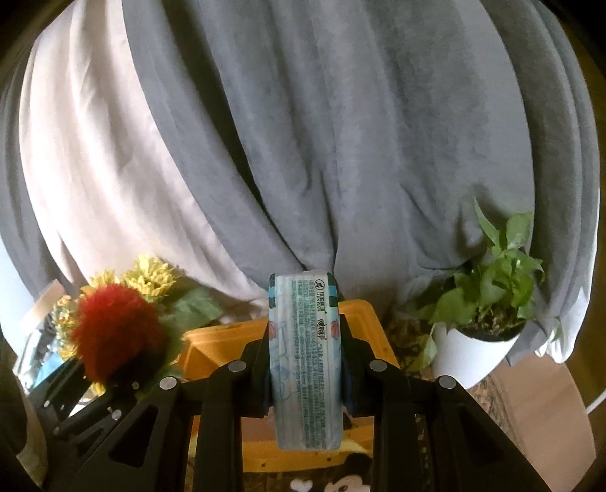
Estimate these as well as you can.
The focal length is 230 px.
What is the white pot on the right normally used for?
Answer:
It is used for growing a plant.
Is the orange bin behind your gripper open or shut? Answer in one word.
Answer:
Open
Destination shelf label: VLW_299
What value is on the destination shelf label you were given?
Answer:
The destination shelf label is VLW_299.
Depth reading at the soft pale-blue tissue pack at column 305, row 359? No need to be exact. Reply in plain English.
Answer:
The camera is 81 millimetres from the soft pale-blue tissue pack at column 305, row 359.
what is distance of the white pot at column 481, row 329 to the camera
No need to be exact. Reply in plain English.
Answer:
The camera is 216 millimetres from the white pot at column 481, row 329.
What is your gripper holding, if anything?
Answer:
A pale-blue and white printed packet
